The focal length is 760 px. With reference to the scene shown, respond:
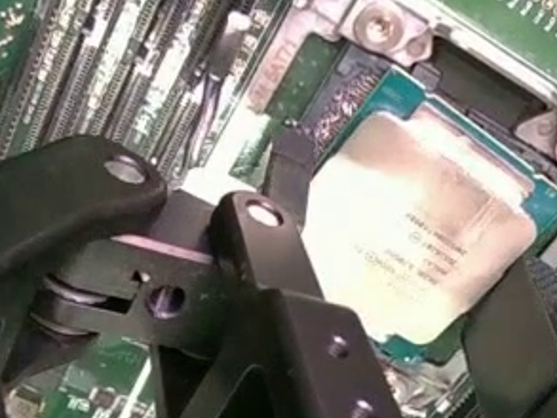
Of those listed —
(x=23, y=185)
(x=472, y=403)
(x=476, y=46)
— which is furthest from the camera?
(x=472, y=403)

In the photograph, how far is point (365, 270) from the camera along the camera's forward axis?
0.489 ft

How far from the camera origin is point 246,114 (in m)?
0.149

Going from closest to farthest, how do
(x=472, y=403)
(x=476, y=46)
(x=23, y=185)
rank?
(x=23, y=185), (x=476, y=46), (x=472, y=403)

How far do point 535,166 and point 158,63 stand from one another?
7.4 cm

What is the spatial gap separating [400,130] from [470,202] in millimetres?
19

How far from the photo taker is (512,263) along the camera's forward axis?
0.477 ft

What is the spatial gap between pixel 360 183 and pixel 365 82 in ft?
0.061

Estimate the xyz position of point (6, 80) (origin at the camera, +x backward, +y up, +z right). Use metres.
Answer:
(-0.144, 0.023, -0.049)

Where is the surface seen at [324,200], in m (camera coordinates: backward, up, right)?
(-0.147, 0.001, 0.009)

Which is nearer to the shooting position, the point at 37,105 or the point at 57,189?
the point at 57,189

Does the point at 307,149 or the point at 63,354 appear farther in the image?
the point at 307,149

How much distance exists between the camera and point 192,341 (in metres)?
0.109

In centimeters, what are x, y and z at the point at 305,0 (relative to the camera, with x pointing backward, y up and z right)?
(-13.7, 3.6, 0.5)

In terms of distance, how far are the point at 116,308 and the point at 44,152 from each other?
2.3 centimetres

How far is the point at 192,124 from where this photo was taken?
0.151m

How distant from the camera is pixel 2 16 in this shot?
125 millimetres

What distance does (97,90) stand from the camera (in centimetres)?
14.8

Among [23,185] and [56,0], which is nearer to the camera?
[23,185]

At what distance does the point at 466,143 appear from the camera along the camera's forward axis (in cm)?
14.2

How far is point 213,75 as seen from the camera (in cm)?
14.6

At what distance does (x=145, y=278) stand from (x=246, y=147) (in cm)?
5.3
